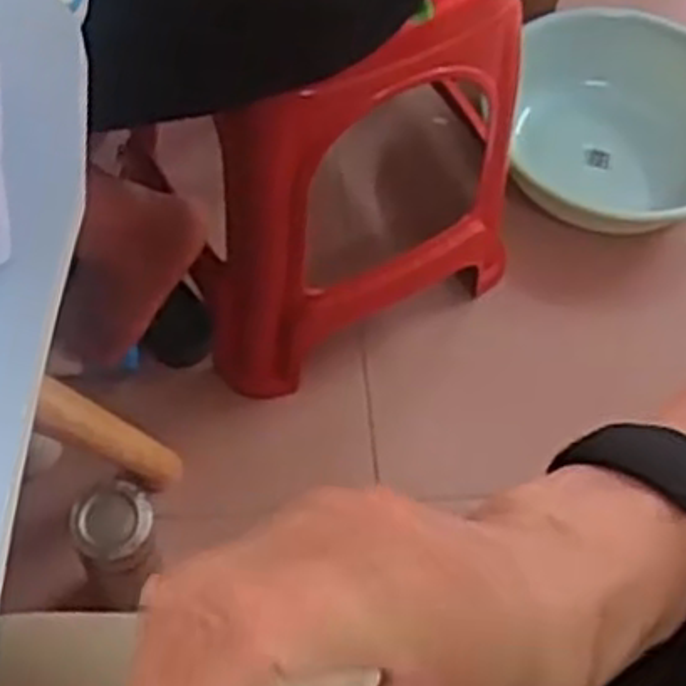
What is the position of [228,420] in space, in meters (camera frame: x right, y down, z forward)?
(-0.117, 0.077, 1.139)

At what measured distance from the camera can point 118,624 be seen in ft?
1.692

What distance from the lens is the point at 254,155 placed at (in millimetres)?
887

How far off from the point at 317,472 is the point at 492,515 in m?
0.826

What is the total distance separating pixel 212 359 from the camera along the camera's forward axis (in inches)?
45.28

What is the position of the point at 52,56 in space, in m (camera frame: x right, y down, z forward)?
(-0.121, -0.119, 0.448)

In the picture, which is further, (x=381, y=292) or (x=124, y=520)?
(x=381, y=292)

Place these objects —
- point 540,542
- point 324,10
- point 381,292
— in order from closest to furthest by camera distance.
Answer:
point 540,542, point 324,10, point 381,292

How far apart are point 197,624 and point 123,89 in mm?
553

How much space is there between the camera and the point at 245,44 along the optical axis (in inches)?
28.79

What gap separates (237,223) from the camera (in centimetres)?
96.4

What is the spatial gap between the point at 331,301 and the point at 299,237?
3.09 inches

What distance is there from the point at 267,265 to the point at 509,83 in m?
0.273

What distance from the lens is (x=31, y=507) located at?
1.071m

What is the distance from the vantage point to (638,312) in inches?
54.54

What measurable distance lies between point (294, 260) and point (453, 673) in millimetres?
778

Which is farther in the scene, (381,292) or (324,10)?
(381,292)

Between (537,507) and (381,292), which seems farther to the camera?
(381,292)

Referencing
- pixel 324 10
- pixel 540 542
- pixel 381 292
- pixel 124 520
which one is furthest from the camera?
pixel 381 292

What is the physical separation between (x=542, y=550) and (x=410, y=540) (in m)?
0.071

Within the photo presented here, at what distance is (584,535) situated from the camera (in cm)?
32.9

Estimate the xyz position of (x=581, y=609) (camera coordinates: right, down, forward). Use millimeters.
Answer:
(61, 68, 307)

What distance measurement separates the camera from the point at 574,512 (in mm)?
336
